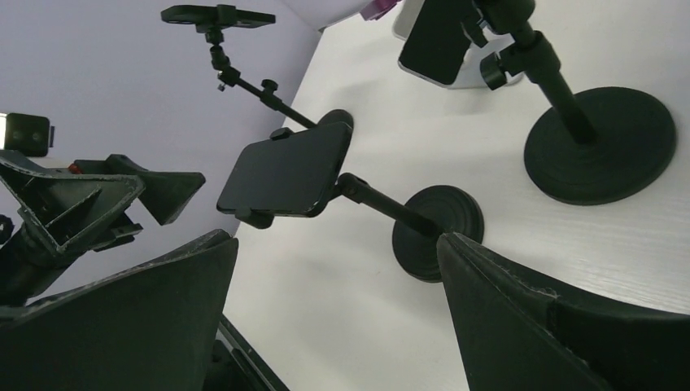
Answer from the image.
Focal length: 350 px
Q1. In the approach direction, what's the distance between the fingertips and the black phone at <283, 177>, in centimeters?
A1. about 9.6 cm

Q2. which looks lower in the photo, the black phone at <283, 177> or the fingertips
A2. the fingertips

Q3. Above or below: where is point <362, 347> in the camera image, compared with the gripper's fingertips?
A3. below

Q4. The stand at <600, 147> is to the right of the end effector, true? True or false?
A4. true

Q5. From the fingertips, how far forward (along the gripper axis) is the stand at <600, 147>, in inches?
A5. about 5.5 in

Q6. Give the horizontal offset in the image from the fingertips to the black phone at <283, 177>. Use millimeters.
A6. left by 41 mm

